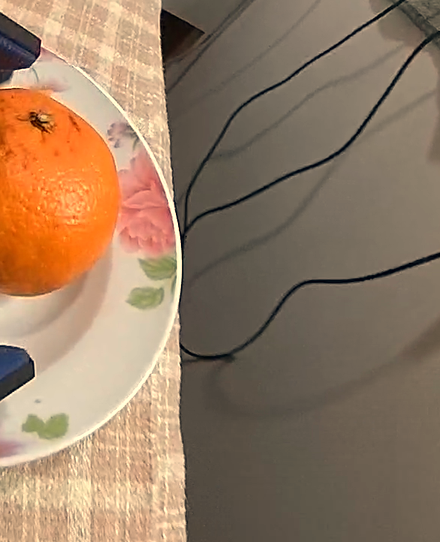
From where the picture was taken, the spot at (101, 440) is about 17.3cm away.
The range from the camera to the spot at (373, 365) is 32.4cm.
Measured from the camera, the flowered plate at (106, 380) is 15.2cm away.
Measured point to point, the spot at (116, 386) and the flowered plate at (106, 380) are 0.4cm apart.
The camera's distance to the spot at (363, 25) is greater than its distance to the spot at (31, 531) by 24.7cm.
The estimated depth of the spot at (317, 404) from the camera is 35.3cm.
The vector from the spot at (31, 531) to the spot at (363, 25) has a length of 46.0cm.
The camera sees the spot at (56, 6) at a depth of 24.2cm.
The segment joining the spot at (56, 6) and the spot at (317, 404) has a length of 34.3cm.
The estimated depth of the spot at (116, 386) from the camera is 15.1cm.
